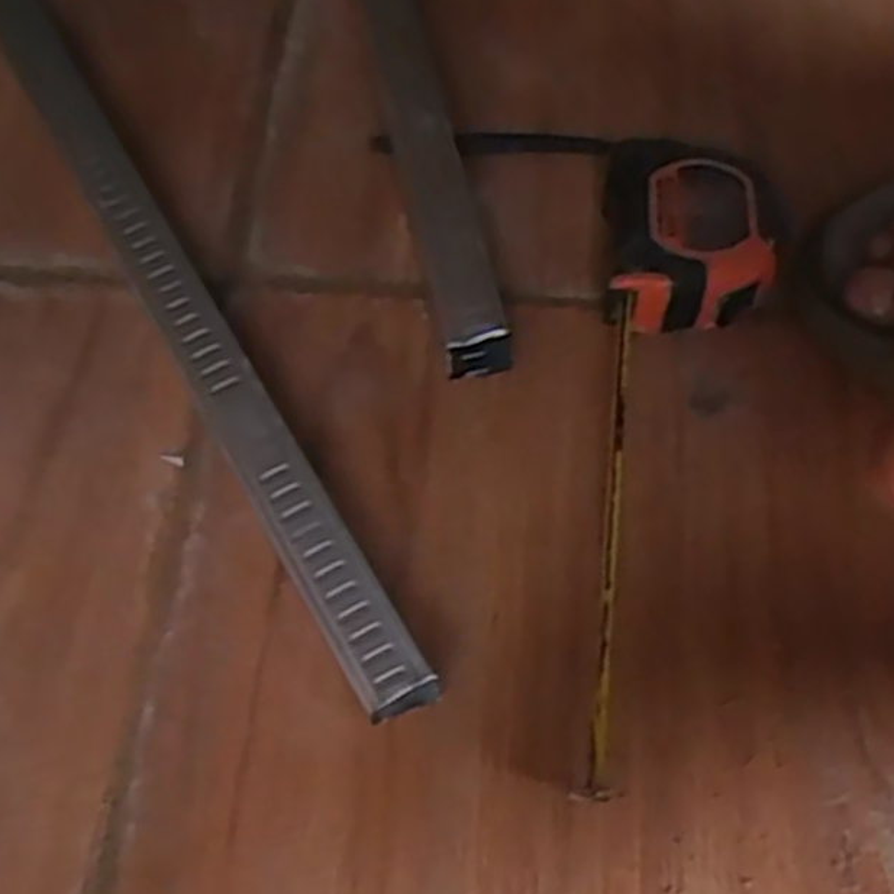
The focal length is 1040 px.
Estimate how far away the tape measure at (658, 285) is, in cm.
44.6
